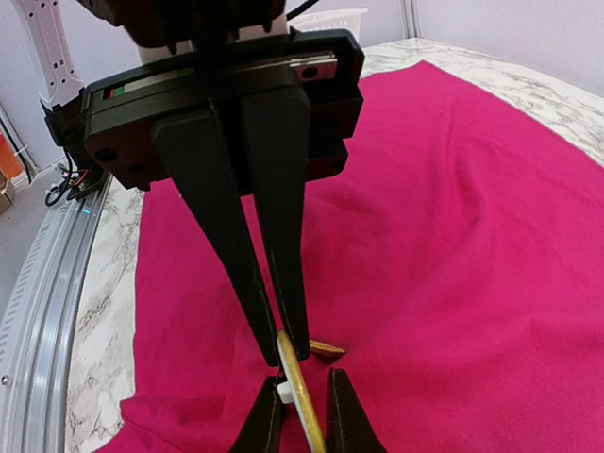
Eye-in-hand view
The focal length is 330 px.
> Which is closer to the camera if you compare the surface at x=79, y=226 and the surface at x=432, y=16?
the surface at x=79, y=226
> Give me the range from the camera to the surface at x=425, y=343.
about 152 millimeters
> Depth comparison between the surface at x=352, y=105 and the surface at x=181, y=60: which is farther?
the surface at x=352, y=105
> For my depth test, please say which of the surface at x=549, y=349 and the surface at x=547, y=274 is the farther object.
the surface at x=547, y=274
> I need the actual distance from the surface at x=181, y=60 to the surface at x=432, y=16, not the on-screen one.
about 790 millimeters
